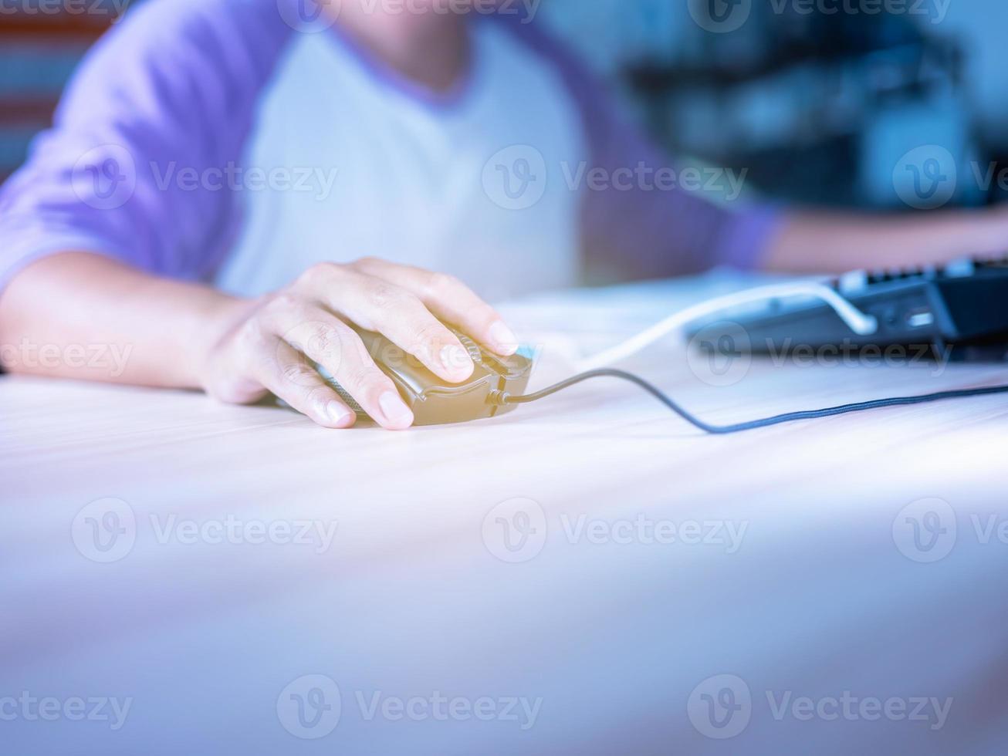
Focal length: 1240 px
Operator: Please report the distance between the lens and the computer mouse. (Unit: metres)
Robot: 0.624 m
